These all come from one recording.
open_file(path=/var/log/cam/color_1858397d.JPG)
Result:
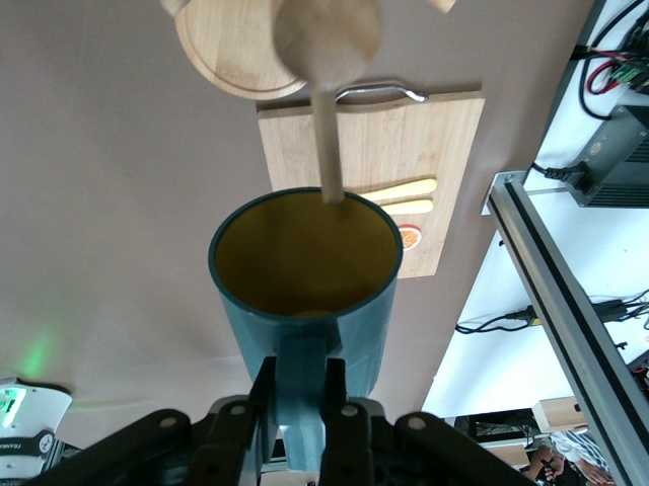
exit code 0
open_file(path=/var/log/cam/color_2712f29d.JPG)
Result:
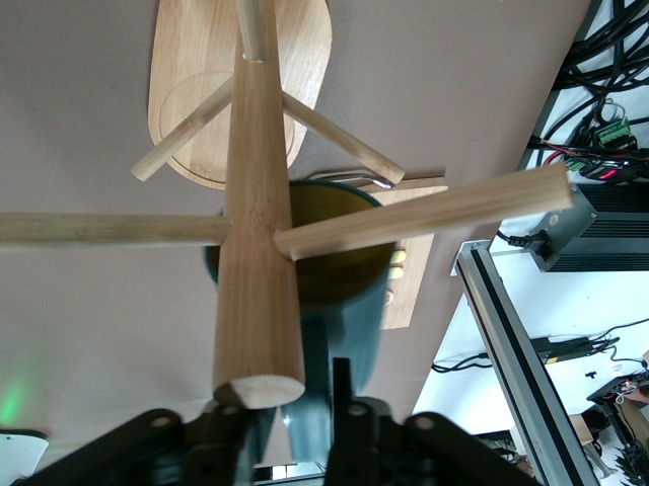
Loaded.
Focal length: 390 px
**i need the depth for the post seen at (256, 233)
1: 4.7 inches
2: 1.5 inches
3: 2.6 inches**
1

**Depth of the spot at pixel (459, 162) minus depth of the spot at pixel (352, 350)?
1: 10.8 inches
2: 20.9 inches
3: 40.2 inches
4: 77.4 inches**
1

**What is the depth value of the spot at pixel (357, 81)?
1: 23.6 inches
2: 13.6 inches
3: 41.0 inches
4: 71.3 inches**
2

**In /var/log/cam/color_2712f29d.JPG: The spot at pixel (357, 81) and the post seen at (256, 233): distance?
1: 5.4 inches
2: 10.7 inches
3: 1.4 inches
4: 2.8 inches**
2

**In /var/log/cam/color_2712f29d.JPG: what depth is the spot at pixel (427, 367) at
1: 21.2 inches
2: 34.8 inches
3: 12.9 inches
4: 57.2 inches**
2

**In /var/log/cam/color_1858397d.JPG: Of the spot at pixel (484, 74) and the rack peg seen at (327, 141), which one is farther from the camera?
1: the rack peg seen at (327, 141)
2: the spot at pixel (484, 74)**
2

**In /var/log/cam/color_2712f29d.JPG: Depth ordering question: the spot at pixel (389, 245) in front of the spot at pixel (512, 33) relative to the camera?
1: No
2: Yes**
2

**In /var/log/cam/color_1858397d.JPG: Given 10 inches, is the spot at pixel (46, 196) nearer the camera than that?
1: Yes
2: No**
2

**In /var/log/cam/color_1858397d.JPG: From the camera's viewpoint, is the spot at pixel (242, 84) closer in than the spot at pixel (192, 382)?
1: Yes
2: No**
1

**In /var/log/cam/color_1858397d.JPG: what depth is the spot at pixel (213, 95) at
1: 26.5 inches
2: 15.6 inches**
2

